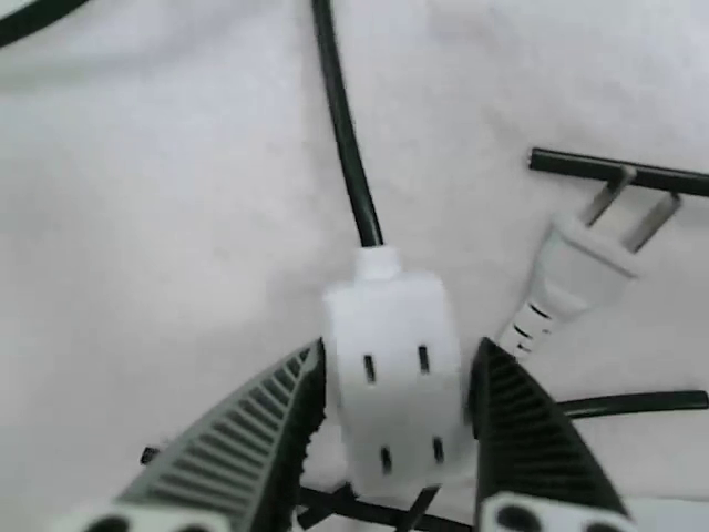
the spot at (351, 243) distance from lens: 5.3 inches
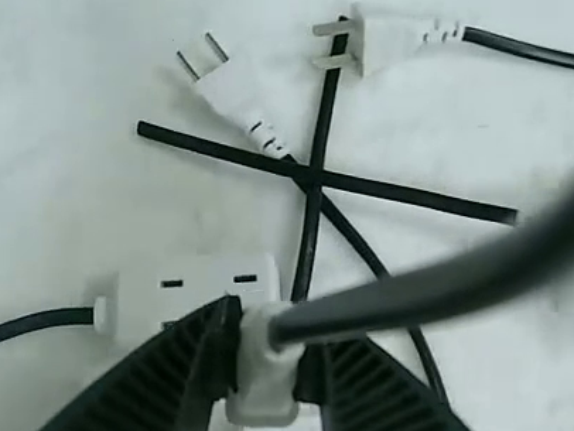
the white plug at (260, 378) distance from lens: 4.8 inches
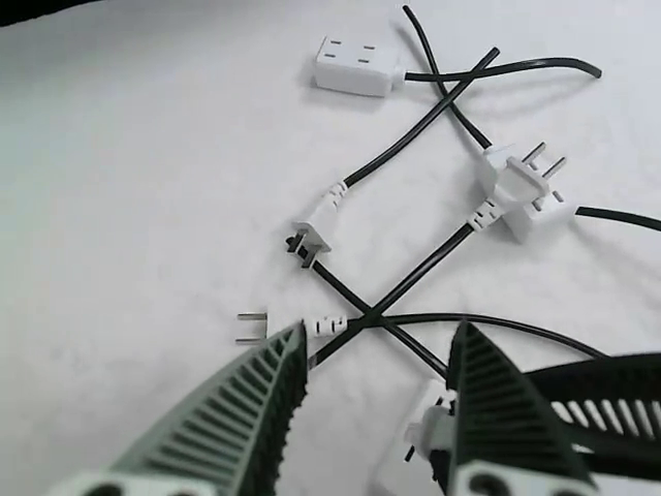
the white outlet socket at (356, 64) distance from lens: 11.5 inches
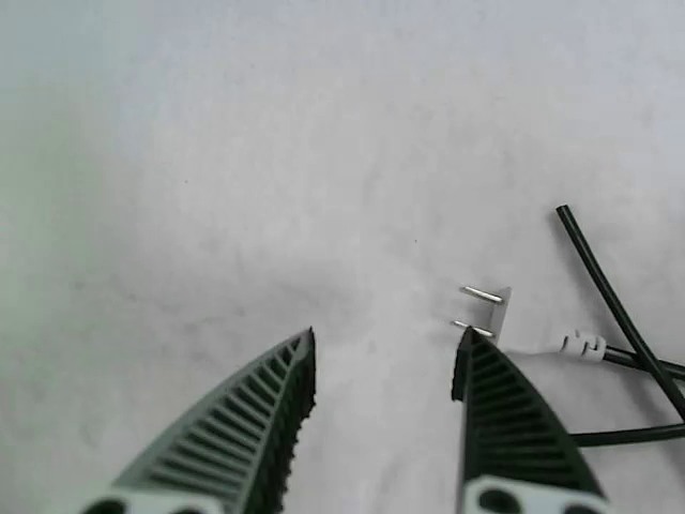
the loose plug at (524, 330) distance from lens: 6.6 inches
